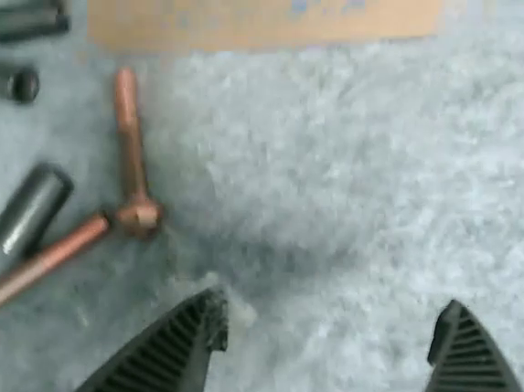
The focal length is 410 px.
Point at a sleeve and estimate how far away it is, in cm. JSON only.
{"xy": [31, 208], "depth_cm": 16.9}
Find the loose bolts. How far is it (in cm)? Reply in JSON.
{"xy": [129, 137], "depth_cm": 17.7}
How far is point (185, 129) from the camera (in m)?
0.184
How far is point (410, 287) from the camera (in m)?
0.162
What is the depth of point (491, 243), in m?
0.165
